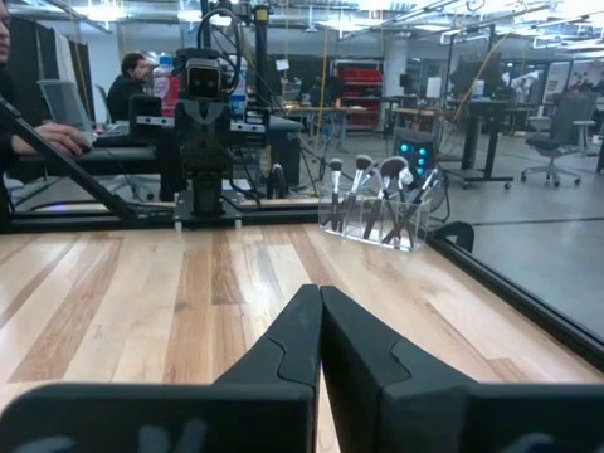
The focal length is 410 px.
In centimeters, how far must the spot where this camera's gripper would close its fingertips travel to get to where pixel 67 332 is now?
39.8

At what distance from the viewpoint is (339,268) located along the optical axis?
0.59m

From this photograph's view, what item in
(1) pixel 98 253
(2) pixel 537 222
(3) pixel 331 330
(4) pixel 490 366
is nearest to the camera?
(3) pixel 331 330

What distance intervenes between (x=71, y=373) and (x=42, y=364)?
3.4cm

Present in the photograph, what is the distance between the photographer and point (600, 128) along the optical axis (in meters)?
4.75

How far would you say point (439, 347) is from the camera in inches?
16.42

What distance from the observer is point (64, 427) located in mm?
36

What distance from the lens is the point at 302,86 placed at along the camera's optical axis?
4444mm

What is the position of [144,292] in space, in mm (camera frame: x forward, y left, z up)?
(496, 197, -82)

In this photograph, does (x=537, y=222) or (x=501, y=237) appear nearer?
(x=501, y=237)

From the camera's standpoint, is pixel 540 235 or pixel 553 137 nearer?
pixel 540 235

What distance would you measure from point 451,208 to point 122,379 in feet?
12.95

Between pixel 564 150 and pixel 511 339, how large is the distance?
208.11 inches

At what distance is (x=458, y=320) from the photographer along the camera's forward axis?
0.47 meters

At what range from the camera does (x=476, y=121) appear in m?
4.69

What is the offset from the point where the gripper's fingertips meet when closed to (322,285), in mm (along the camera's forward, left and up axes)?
(431, -22, -58)

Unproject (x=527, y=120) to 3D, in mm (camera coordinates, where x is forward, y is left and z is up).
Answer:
(4753, -2550, 1205)

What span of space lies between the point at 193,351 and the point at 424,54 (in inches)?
186.76

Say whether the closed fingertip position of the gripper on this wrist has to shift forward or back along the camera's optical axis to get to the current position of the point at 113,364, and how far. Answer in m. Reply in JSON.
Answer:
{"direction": "forward", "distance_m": 0.257}

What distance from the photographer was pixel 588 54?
14.855ft

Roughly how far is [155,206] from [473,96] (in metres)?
4.63

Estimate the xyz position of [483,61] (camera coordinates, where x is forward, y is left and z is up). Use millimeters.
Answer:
(4508, -1956, 1787)

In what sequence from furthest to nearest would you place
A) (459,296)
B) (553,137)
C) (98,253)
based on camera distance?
(553,137) > (98,253) > (459,296)

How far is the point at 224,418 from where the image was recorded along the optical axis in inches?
1.42

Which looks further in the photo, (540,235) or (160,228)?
(540,235)

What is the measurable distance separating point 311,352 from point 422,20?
5.00 m

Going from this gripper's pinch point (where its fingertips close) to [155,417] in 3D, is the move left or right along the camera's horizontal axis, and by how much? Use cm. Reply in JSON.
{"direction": "left", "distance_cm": 1.7}
